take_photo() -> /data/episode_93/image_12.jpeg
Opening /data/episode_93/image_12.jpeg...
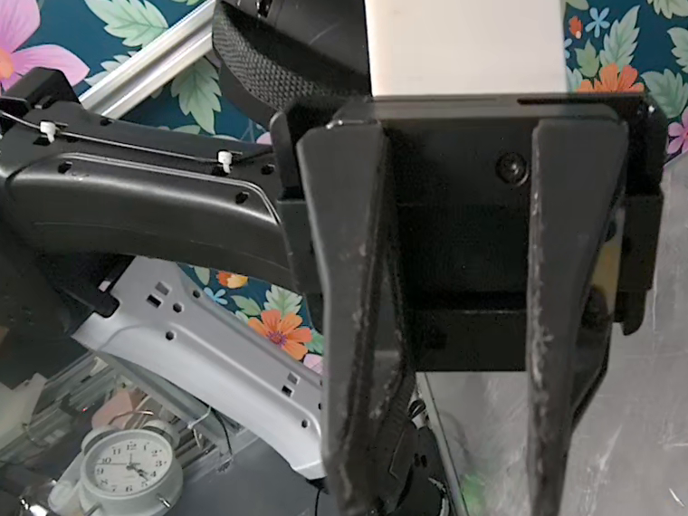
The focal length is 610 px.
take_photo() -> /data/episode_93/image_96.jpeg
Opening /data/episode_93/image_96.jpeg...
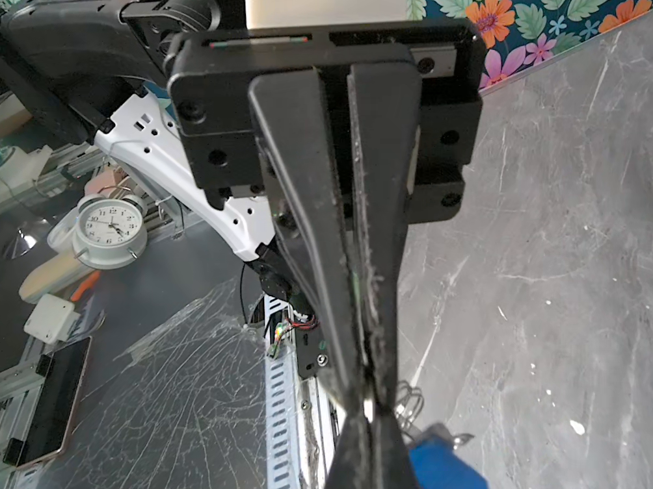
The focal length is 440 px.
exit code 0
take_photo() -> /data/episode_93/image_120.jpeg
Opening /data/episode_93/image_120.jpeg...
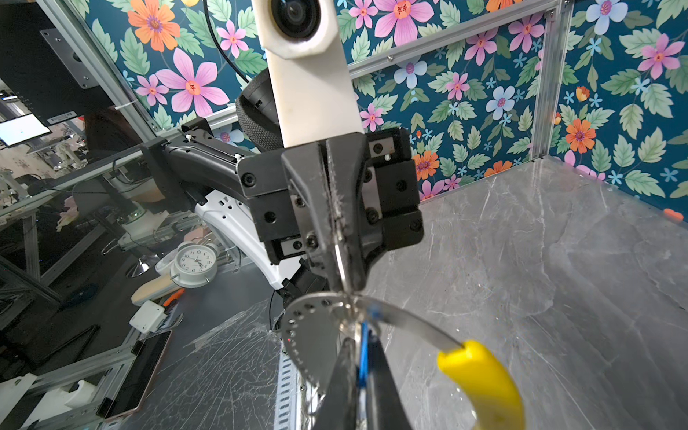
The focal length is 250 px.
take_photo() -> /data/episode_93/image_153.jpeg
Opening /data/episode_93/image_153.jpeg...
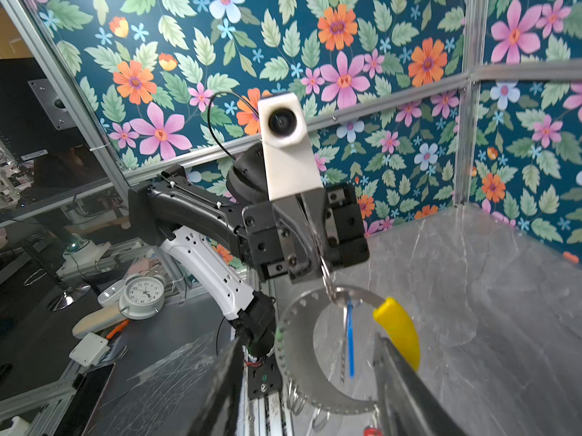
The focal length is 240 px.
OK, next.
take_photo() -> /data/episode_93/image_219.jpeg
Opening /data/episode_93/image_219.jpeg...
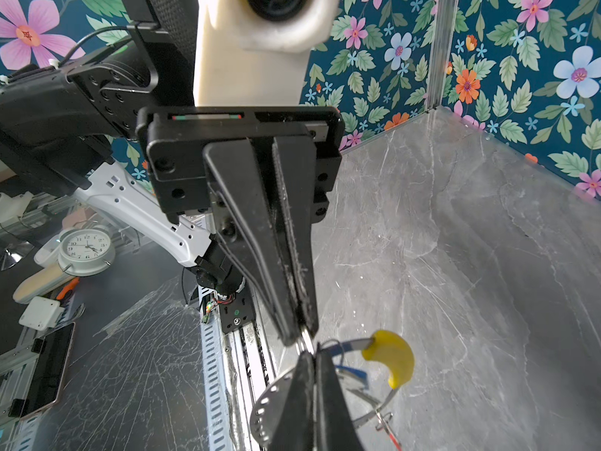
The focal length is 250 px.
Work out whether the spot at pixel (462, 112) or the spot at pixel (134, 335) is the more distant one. The spot at pixel (462, 112), by depth.
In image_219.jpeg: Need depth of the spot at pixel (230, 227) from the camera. About 13.7 centimeters from the camera.
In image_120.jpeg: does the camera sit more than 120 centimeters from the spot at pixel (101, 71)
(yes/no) no
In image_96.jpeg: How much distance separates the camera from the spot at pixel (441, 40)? Roughly 13.8 centimeters.
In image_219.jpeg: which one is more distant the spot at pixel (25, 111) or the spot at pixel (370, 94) The spot at pixel (370, 94) is farther.
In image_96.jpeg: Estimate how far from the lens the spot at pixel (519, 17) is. The depth is 69.4 centimeters.
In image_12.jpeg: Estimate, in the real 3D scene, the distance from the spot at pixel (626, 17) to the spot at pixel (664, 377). Just about 41.3 centimeters.
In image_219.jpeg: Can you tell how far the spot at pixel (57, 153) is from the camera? It's about 34.0 centimeters away.
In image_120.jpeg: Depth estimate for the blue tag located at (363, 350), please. 8.0 centimeters or so.
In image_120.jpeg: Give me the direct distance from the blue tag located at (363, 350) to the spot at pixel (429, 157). Around 75.5 centimeters.
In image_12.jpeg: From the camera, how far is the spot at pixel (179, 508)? It's about 81.9 centimeters away.
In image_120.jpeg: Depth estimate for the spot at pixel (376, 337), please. That's 8.6 centimeters.
